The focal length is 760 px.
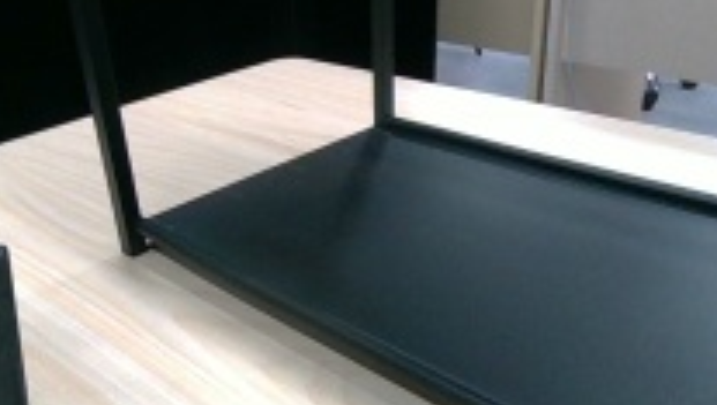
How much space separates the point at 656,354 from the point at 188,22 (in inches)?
56.76

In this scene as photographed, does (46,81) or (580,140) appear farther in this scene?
(46,81)

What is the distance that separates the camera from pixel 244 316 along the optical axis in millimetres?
333

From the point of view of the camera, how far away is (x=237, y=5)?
65.21 inches

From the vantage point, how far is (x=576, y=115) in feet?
1.812

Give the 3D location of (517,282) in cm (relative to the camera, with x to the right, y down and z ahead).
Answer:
(6.8, 3.5, 32.9)

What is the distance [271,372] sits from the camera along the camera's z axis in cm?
29.8

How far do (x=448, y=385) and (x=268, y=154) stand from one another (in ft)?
0.894

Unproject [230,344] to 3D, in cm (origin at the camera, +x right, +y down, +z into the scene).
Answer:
(-5.5, 6.0, 31.5)

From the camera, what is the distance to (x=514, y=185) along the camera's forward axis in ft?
1.374

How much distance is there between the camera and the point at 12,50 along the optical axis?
1308 millimetres

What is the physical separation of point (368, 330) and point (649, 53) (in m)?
1.541

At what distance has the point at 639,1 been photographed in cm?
163.2

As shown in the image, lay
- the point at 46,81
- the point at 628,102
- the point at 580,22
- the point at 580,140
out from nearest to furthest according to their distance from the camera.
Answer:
the point at 580,140 → the point at 46,81 → the point at 580,22 → the point at 628,102

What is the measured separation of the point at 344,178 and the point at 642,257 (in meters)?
0.163

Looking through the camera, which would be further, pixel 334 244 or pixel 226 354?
pixel 334 244

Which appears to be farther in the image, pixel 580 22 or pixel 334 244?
pixel 580 22

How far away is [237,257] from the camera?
0.350 meters

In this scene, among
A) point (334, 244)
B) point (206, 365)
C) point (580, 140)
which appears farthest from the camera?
point (580, 140)

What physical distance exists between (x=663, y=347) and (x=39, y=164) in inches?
15.91

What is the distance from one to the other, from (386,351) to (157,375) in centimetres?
9.2

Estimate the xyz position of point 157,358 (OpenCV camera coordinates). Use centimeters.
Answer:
(-8.3, 6.5, 30.6)

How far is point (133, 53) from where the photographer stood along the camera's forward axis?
1.500 meters
